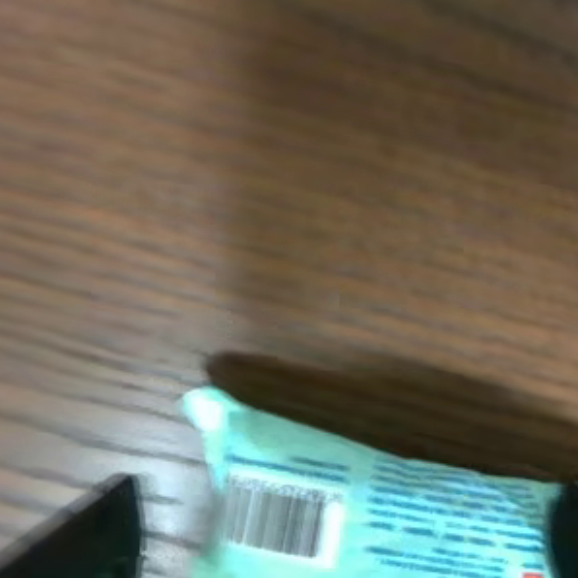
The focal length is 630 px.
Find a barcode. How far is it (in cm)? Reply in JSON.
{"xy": [276, 514], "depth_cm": 13.5}
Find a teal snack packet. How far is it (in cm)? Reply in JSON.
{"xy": [371, 544], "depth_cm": 13.4}
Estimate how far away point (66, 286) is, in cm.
15.4
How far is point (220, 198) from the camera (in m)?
0.153
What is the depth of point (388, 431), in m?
0.162
